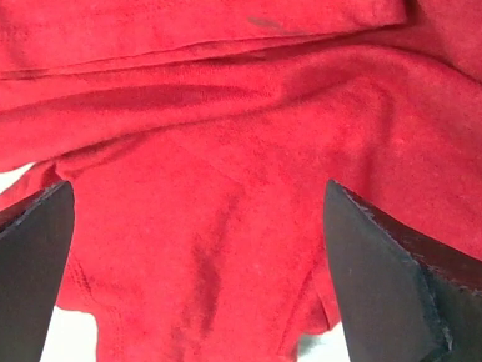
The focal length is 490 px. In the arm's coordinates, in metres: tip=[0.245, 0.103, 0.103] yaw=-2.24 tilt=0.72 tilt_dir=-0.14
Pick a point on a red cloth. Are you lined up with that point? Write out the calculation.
Red cloth: pixel (219, 25)
Spot straight below the gripper: (285, 123)
Error right in the picture ~ -0.029 m
Error up in the picture ~ 0.045 m
Picture right, in the arm's axes = (cos(yaw), sin(yaw)) = (cos(-2.24), sin(-2.24)) = (-0.620, -0.784)
Picture up, in the arm's axes = (-sin(yaw), cos(yaw)) = (0.784, -0.620)
Move = error right * picture right + error up * picture up = -0.029 * (-0.620, -0.784) + 0.045 * (0.784, -0.620) = (0.053, -0.005) m
New position = tip + move = (0.245, 0.103) + (0.053, -0.005) = (0.298, 0.098) m
Distance to move = sqrt(0.053**2 + (-0.005)**2) = 0.053 m
Lined up (within 0.02 m)? 0.053 >= 0.02, so no
